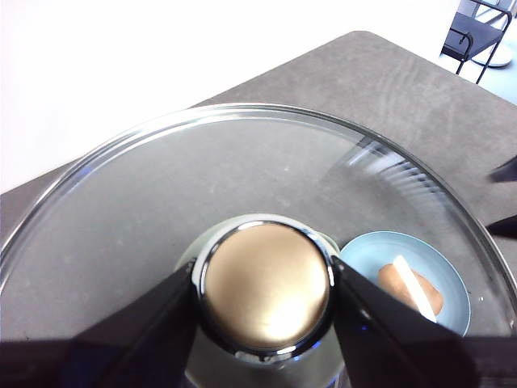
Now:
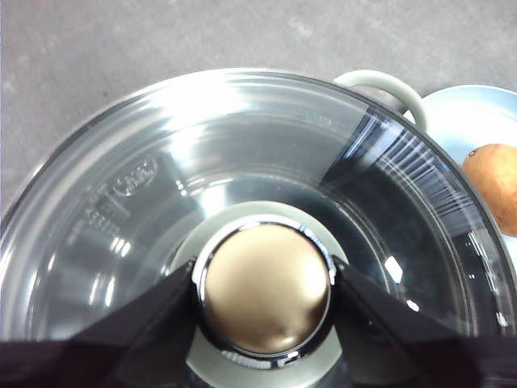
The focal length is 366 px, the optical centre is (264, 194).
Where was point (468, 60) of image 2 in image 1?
[382, 216]
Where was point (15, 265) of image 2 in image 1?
hidden
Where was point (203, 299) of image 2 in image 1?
moved
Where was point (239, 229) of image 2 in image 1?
moved
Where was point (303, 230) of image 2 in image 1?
moved
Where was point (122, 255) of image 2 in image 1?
hidden
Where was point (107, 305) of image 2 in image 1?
hidden
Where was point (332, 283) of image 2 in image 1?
moved
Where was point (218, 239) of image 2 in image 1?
moved
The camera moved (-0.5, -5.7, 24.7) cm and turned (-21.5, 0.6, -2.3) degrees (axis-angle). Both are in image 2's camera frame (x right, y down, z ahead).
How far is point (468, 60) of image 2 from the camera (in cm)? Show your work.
In image 1: (382, 216)
Lens distortion: small
Corrected for the turn = (382, 216) rotated by (21.5, -0.6, 2.3) degrees = (385, 80)
Parallax in x = 385 − 468 = -83 px
Pixels from centre = 385 − 264 = 121 px
Depth = (focal length × move right − pixels from centre × move ahead) / parallax = (366 × (-0.5) − 121 × 24.7) / (-83) = (-183 − 2988.7) / (-83) = -3171.7 / (-83) = 38.2 cm
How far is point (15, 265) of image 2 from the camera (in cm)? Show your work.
In image 1: hidden, so can't triangulate
Estimated depth ≈ 16.9 cm
